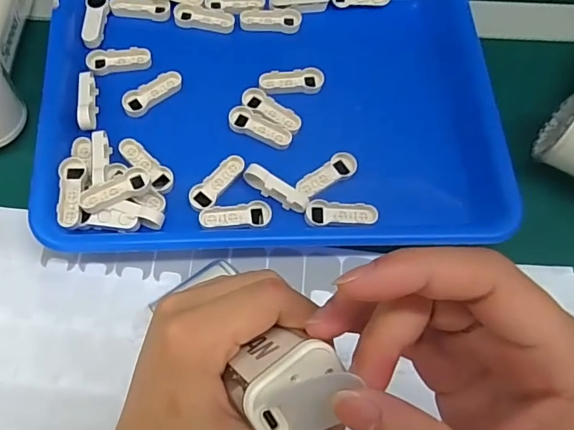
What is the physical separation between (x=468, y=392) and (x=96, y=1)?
0.383 m

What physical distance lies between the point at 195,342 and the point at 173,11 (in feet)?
1.020

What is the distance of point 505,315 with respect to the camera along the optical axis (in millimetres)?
147

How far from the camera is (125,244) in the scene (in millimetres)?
315

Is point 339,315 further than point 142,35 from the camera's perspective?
No

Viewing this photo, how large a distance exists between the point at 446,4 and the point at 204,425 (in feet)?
1.233

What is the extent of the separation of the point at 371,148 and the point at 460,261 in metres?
0.235

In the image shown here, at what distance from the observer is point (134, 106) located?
1.153ft

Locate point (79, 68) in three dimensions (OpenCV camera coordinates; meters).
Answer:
(-0.164, -0.114, 0.349)

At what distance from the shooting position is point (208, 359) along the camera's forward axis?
0.177m

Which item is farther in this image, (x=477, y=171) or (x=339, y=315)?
(x=477, y=171)

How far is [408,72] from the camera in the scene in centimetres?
38.8

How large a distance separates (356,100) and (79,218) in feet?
0.755

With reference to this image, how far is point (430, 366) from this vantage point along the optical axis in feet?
0.662

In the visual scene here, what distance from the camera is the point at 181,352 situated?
0.578 feet

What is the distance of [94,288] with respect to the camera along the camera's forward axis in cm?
30.5

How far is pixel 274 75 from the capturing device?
375 millimetres

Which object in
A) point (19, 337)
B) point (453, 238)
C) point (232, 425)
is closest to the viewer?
point (232, 425)

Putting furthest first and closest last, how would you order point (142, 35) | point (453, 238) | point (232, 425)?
point (142, 35), point (453, 238), point (232, 425)

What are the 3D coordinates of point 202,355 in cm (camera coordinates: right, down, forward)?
(-3.3, 5.5, 17.7)

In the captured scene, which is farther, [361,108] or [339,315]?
[361,108]

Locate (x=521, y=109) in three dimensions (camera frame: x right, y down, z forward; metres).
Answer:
(0.191, -0.087, 0.424)

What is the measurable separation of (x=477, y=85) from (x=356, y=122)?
91mm
